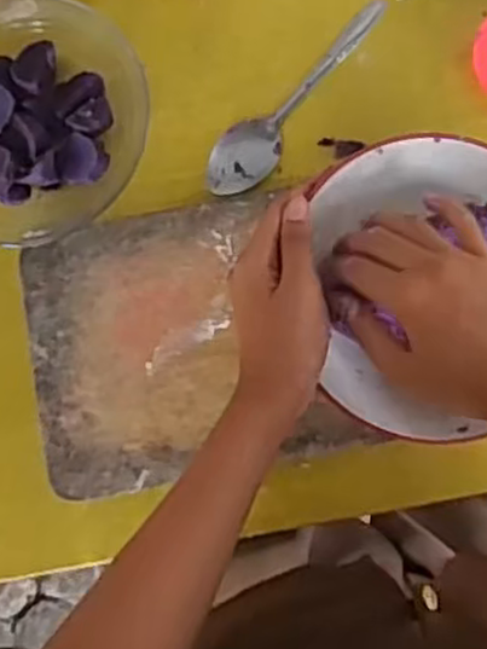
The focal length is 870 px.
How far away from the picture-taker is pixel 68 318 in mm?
574

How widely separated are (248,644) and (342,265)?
19.7 centimetres

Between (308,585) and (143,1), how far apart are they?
382 millimetres

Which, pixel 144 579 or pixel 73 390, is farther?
pixel 73 390

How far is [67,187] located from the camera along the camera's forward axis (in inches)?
22.49

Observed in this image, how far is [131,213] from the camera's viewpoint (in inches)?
23.09

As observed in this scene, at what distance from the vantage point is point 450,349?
0.449 metres

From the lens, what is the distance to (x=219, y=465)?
17.79 inches

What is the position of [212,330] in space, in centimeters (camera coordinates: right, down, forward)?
(-1.9, 0.2, 56.5)

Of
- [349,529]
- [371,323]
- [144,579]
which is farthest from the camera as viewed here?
[349,529]

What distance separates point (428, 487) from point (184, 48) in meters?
0.330

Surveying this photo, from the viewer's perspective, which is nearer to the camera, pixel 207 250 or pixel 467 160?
pixel 467 160

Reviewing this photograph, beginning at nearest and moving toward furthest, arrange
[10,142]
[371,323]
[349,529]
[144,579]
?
1. [144,579]
2. [371,323]
3. [10,142]
4. [349,529]

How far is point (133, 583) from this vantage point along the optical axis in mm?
420

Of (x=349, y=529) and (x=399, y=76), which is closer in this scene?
(x=399, y=76)

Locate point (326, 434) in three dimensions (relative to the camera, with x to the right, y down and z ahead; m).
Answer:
(0.052, 0.066, 0.558)

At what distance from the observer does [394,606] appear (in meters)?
0.467

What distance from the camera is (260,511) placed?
1.886 ft

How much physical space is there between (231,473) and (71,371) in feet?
0.544

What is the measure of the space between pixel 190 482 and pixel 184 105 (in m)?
0.260

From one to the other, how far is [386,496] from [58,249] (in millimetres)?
263

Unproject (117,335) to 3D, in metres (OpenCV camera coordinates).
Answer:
(-0.079, 0.005, 0.570)

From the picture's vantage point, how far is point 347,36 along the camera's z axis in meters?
0.569
